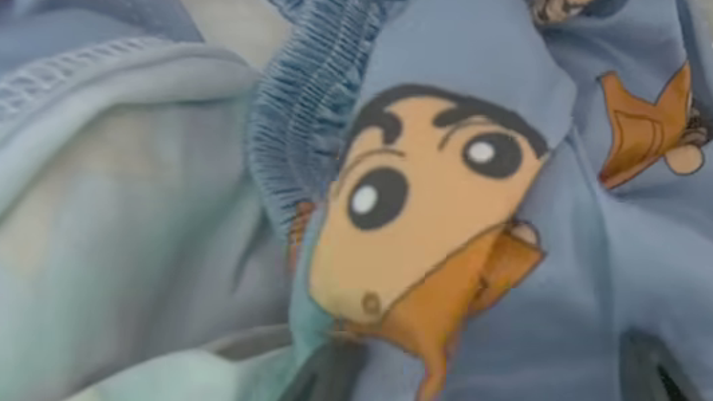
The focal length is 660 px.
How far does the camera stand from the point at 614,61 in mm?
124

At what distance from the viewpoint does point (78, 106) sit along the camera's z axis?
12.2 cm

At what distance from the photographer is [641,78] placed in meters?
0.125

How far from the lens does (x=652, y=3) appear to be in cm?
12.3

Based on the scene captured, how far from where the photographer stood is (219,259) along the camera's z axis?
14.1 cm

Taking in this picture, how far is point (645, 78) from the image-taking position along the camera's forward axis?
0.125 meters

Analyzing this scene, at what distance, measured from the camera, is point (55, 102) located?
0.397 feet

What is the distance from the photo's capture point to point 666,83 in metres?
0.126

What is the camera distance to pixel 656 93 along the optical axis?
12.5 cm
